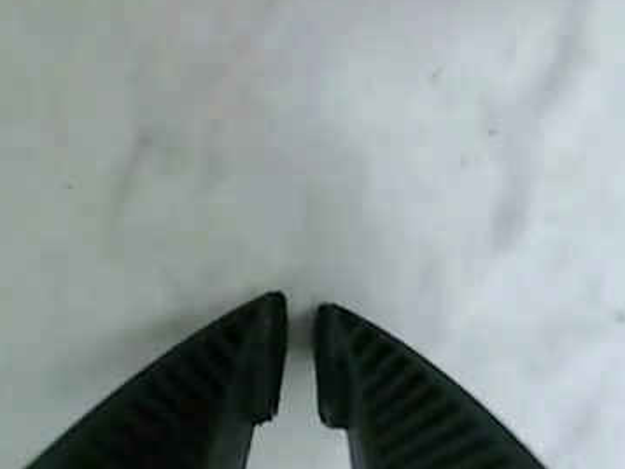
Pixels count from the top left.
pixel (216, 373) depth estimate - 0.111 meters
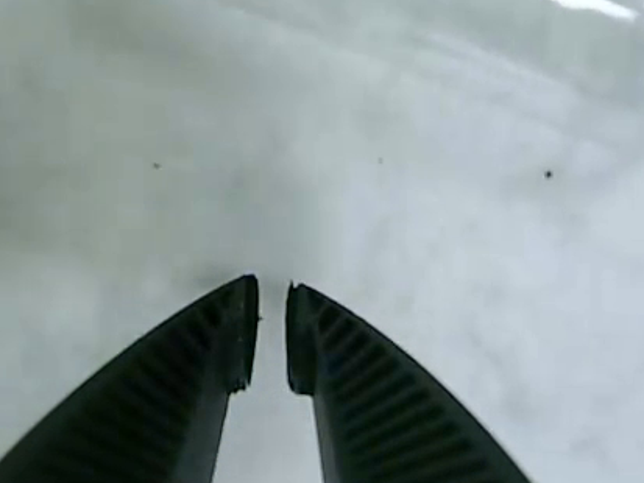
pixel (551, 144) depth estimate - 0.121 meters
